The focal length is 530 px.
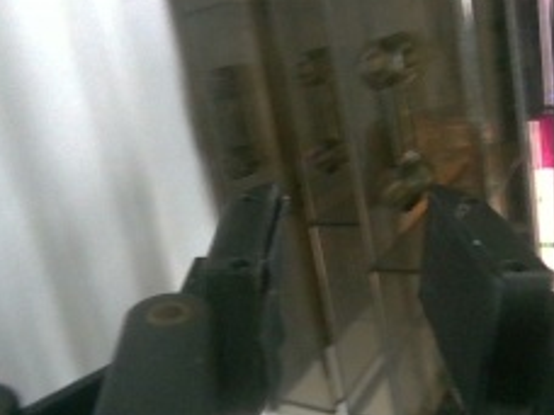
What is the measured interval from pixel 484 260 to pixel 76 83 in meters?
0.118

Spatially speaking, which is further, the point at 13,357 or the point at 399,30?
the point at 13,357

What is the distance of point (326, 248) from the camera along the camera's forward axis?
0.167 metres

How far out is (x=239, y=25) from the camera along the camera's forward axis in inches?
6.31

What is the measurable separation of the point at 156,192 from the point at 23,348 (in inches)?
2.31

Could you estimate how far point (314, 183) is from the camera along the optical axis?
6.37 inches

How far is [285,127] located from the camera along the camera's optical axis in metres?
0.162

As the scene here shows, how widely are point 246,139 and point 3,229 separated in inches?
2.94

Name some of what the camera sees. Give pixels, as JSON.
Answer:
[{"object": "box", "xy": [334, 93]}]

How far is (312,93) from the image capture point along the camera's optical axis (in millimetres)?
153

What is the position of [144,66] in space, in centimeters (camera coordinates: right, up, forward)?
(-4.1, 4.4, 16.5)

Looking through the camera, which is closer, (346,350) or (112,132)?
(112,132)

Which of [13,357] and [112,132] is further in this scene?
[112,132]

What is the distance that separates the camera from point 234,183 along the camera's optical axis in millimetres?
179

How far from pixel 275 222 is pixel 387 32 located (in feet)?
0.165

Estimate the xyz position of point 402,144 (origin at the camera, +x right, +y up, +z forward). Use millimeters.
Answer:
(29, 15, 121)

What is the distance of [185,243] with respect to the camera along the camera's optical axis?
0.179m

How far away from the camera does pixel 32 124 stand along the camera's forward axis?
136 mm
